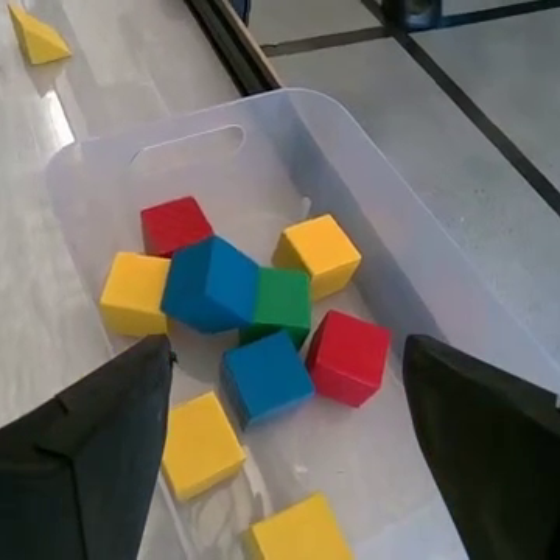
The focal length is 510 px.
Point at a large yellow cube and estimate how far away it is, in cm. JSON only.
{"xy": [134, 318], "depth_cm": 23.2}
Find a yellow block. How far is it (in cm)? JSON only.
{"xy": [203, 451], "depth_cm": 19.7}
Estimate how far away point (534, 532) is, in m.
0.067
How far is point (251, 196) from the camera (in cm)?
30.6
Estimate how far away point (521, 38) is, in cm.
187.7
